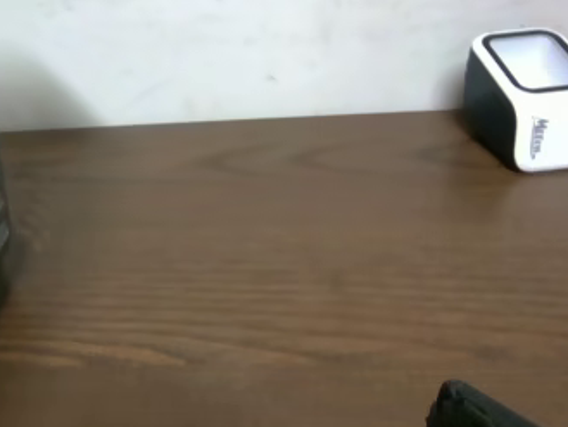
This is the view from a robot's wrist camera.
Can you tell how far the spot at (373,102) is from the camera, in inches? approx. 24.3 in
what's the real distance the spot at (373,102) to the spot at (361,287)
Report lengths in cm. approx. 29.3 cm
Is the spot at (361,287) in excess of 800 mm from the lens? no
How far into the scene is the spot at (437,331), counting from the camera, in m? approx. 0.349 m
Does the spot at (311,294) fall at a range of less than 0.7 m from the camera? yes
